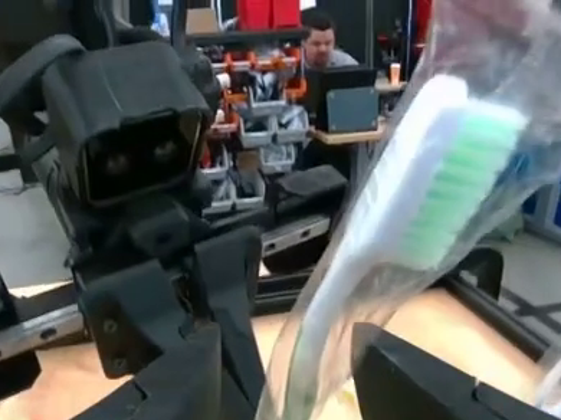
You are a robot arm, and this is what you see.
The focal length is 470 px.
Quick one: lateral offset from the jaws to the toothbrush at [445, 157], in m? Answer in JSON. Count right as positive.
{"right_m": 0.029}

